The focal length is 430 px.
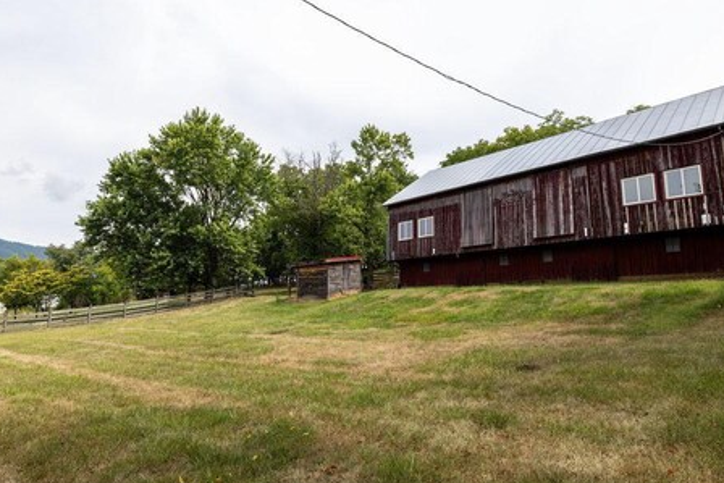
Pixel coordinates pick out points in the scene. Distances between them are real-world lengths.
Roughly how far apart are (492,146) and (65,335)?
129 feet

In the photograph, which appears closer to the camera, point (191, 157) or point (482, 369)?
point (482, 369)

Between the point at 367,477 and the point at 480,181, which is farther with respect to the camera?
the point at 480,181

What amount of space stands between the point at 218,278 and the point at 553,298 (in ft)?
96.9

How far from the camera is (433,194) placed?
28.5 m

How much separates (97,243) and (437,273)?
27.6 m

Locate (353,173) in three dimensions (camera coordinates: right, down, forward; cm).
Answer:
(-124, -767, 4900)

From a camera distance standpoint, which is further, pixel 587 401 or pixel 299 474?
pixel 587 401

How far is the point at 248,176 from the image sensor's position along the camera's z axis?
3765 cm

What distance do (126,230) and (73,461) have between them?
34.0 m

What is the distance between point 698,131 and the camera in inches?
766

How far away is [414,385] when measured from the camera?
288 inches

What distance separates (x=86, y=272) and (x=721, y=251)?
187ft

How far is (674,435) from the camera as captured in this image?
460 centimetres

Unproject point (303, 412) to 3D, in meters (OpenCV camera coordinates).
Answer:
(-0.86, 2.43, 5.94)

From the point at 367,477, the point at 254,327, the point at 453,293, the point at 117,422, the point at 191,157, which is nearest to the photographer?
the point at 367,477

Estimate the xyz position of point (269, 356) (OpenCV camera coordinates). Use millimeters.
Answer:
(-2423, 2950, 10737)

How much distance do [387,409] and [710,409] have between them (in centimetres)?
379

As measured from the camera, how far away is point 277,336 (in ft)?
47.9

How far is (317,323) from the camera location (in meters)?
18.5

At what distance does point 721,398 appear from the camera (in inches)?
221

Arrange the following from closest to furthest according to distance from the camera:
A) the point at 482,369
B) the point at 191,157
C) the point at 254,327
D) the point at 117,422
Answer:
the point at 117,422, the point at 482,369, the point at 254,327, the point at 191,157

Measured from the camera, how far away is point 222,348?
12237mm
